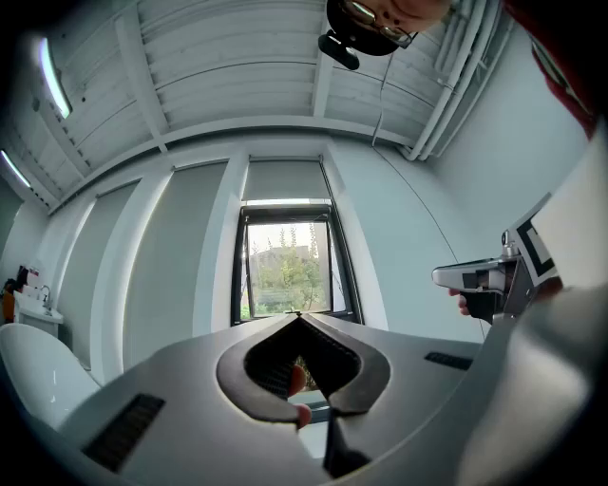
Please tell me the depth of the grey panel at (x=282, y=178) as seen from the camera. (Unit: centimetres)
About 120.5cm from the camera.
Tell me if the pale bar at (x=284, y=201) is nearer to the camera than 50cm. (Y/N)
N
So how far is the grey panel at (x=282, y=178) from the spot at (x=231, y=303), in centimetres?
Approximately 105.6cm.
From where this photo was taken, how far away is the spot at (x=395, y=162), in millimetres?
Somewhere near 1275mm.
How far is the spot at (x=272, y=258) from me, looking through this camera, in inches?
44.8in, roughly.
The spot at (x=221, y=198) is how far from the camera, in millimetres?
Its depth is about 771mm.
